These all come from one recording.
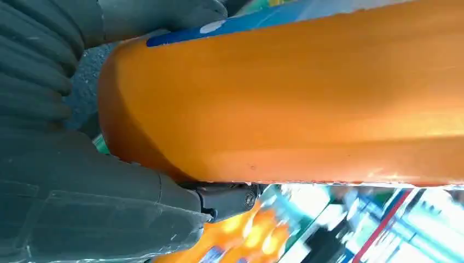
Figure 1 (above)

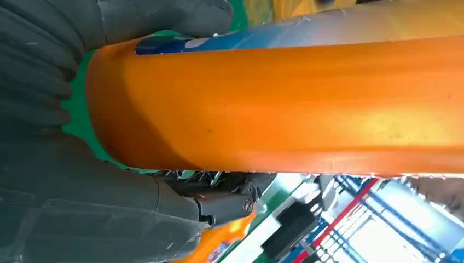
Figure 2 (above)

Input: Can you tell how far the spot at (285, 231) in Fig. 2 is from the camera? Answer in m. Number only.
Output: 0.988
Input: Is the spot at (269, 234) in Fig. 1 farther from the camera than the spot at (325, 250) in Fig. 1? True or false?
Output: false
